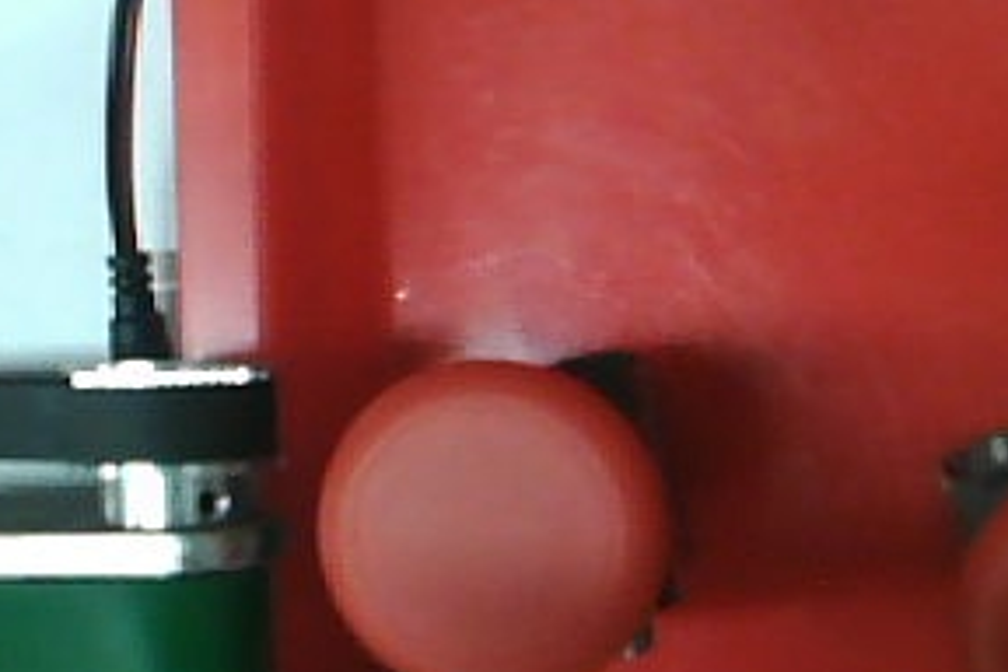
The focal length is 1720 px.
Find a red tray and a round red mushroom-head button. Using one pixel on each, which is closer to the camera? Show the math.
Red tray: pixel (862, 15), depth: about 24.3 cm
Round red mushroom-head button: pixel (495, 512), depth: about 18.3 cm
Comparison: 18.3 < 24.3
Closer to the camera: round red mushroom-head button
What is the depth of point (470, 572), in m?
0.18
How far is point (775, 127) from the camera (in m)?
0.25
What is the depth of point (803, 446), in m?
0.25
